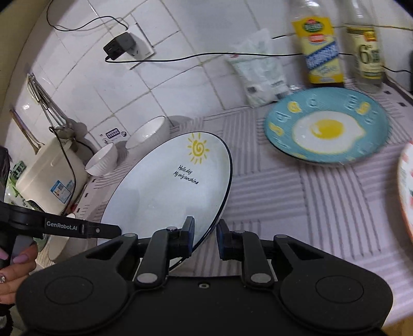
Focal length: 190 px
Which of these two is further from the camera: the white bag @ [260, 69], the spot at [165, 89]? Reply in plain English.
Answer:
Of the pair the white bag @ [260, 69] and the spot at [165, 89], the one farther out is the spot at [165, 89].
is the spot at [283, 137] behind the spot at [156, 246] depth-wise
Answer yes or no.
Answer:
yes
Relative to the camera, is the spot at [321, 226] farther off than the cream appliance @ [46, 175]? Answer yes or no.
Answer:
no
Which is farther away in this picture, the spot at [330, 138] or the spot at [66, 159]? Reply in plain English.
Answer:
Of the pair the spot at [330, 138] and the spot at [66, 159], the one farther out is the spot at [66, 159].
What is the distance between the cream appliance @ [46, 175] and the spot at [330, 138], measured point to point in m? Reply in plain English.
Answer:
The cream appliance @ [46, 175] and the spot at [330, 138] sit about 0.695 m from each other.
